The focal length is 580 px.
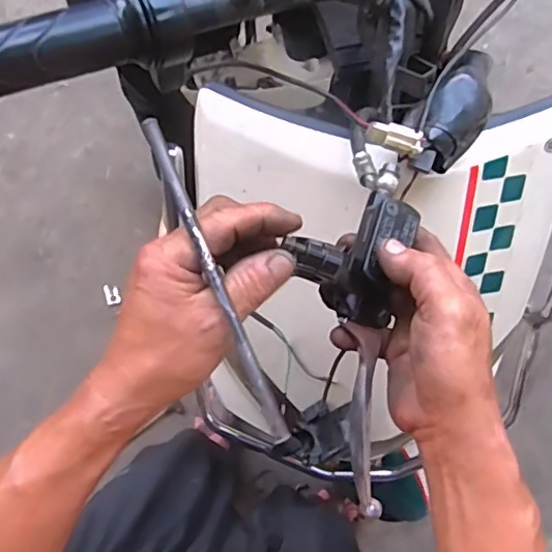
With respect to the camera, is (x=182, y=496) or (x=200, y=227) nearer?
(x=200, y=227)

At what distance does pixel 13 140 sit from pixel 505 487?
1463 mm

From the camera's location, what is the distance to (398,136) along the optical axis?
0.41 m

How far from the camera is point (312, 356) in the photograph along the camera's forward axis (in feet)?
1.92

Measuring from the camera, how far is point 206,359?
302 mm

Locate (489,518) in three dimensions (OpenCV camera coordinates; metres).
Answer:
(0.110, 0.125, 0.299)

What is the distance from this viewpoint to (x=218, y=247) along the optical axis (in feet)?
1.00

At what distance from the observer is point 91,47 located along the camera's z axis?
11.76 inches

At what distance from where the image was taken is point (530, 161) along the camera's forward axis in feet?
1.62

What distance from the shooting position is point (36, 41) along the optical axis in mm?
285

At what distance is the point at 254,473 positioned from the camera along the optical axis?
1247 mm

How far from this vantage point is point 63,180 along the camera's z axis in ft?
4.63

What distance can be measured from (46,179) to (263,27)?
64.7cm

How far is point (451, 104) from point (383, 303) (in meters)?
0.17

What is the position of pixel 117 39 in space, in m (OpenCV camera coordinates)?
(-0.081, -0.121, 0.302)

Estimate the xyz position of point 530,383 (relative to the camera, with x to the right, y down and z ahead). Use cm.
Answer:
(56.4, 23.9, 128.3)

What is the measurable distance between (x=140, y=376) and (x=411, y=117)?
0.28 metres

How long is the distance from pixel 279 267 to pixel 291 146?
0.676 feet

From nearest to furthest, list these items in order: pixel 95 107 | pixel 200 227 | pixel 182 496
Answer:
1. pixel 200 227
2. pixel 182 496
3. pixel 95 107

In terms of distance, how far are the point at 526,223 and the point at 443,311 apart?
0.27 meters

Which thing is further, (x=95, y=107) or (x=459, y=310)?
(x=95, y=107)

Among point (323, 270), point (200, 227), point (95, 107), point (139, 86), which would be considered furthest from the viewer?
point (95, 107)

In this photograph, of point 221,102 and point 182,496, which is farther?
point 182,496
